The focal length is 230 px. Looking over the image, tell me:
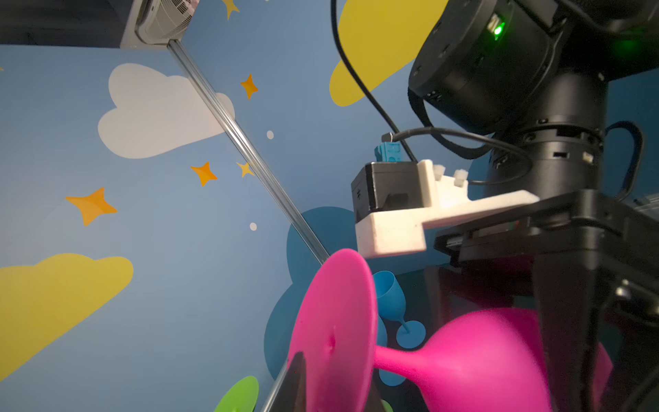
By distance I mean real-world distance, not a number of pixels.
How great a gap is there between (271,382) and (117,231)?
489 millimetres

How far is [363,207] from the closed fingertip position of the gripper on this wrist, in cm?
7.3

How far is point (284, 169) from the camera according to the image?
783 mm

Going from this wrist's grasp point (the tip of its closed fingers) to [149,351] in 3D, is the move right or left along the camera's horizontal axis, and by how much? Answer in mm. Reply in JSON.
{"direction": "left", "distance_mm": 336}

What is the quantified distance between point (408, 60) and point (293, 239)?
58.6 centimetres

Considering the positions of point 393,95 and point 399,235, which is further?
point 393,95

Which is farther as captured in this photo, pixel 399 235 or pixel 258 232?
pixel 258 232

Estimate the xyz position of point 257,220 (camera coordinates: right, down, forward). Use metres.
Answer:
(-0.214, -0.023, 0.740)

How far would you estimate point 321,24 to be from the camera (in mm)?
540

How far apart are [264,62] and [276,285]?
0.59 m

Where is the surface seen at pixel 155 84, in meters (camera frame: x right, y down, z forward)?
(-0.445, -0.356, 0.611)

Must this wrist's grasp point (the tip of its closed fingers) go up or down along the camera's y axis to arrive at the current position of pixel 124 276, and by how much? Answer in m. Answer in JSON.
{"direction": "down", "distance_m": 0.034}

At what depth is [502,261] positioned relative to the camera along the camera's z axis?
133mm

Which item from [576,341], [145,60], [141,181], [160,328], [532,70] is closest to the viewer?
[576,341]

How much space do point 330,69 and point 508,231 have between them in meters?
0.59

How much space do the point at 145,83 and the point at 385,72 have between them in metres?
0.60

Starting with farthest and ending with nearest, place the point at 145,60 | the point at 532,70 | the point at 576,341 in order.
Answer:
the point at 145,60 → the point at 532,70 → the point at 576,341

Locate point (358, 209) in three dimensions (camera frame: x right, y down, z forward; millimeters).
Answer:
(20, -10, 134)

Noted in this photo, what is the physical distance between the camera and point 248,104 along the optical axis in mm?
707

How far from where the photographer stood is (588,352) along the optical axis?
94 millimetres

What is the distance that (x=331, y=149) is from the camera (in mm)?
689

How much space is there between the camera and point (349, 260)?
94 millimetres

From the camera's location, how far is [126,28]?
1.819 ft

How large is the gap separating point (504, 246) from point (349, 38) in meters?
0.59

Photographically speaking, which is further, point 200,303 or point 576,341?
point 200,303

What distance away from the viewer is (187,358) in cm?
48.9

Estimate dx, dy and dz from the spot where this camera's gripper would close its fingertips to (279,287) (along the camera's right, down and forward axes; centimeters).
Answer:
(-14.1, 12.1, 63.5)
